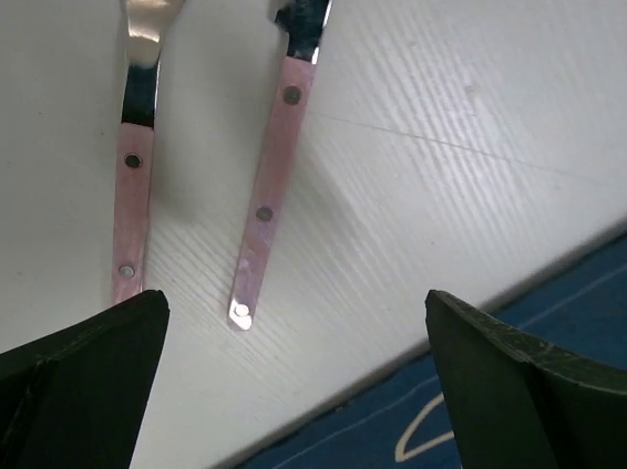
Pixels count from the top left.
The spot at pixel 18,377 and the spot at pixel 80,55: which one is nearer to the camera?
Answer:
the spot at pixel 18,377
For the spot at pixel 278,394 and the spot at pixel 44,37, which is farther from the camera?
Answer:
the spot at pixel 278,394
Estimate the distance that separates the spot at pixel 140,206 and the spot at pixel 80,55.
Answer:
~0.054 m
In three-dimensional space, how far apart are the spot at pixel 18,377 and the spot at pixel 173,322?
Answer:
~0.120 m
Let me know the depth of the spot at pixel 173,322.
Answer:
~0.194 m
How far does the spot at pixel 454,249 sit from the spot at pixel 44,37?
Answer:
~0.175 m
